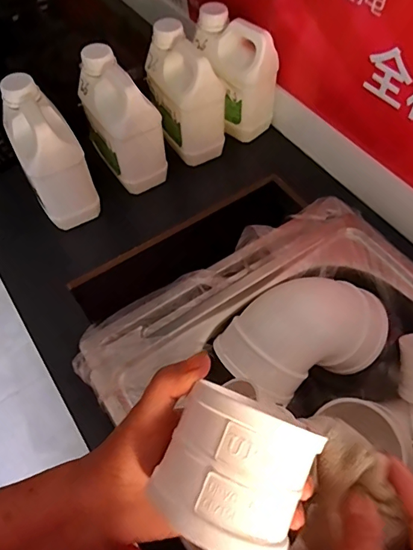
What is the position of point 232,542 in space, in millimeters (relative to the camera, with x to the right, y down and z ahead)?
(12, 128, 208)

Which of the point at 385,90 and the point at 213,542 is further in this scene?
the point at 385,90

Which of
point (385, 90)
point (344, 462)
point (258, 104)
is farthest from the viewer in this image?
point (258, 104)

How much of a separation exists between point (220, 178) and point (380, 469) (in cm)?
58.9

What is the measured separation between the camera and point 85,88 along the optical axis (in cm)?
62.9

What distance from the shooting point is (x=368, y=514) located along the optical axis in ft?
0.875

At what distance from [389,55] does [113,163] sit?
391 millimetres

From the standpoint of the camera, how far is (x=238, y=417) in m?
0.221

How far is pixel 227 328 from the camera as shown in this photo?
21.78 inches

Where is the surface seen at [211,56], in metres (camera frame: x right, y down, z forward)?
(0.007, -0.333, 0.664)

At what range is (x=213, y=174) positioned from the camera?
2.534ft

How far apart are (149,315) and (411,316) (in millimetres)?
344

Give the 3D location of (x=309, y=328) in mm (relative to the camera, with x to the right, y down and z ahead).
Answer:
(123, 64, 522)

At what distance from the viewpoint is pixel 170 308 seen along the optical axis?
22.99 inches

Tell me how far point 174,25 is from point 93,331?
44.1 centimetres

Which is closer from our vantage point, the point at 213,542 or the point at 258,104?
the point at 213,542

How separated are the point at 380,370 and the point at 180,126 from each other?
1.552 feet

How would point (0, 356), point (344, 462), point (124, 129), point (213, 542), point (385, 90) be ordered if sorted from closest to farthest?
point (213, 542) → point (344, 462) → point (385, 90) → point (124, 129) → point (0, 356)

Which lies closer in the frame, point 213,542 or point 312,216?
point 213,542

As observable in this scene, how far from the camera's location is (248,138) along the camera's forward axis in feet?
2.427

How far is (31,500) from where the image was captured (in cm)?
27.2

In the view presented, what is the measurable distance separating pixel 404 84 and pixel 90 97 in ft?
1.375

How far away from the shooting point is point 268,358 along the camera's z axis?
20.73 inches
